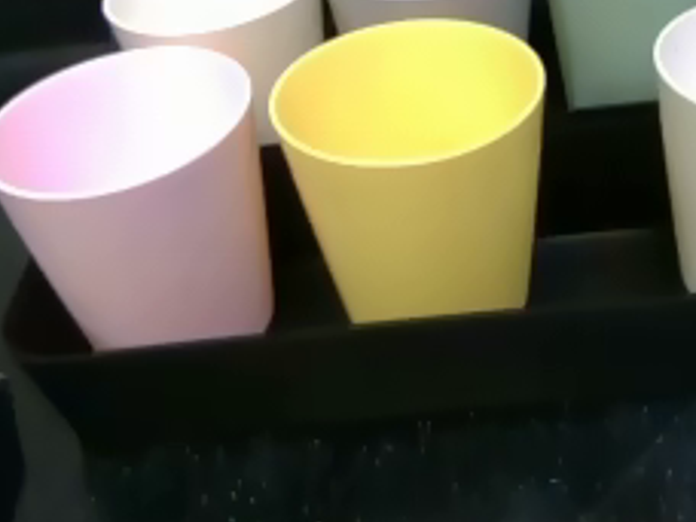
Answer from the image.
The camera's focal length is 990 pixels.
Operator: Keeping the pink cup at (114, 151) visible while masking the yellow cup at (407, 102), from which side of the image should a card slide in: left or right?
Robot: right
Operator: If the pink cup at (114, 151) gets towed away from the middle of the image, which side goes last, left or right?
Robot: right
